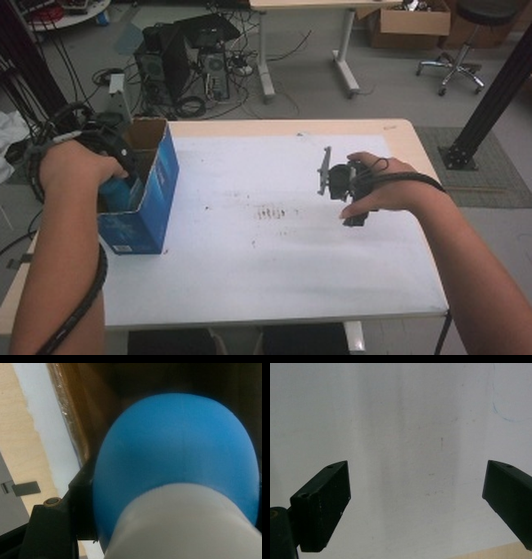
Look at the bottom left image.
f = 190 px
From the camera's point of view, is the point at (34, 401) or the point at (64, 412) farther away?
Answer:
The point at (34, 401)
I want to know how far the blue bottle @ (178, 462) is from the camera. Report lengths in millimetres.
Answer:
Approx. 74 millimetres
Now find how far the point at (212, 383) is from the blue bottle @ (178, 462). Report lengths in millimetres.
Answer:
Approx. 119 millimetres
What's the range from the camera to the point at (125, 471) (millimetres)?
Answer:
Approx. 79 millimetres
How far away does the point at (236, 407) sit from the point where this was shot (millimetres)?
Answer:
Approx. 116 millimetres
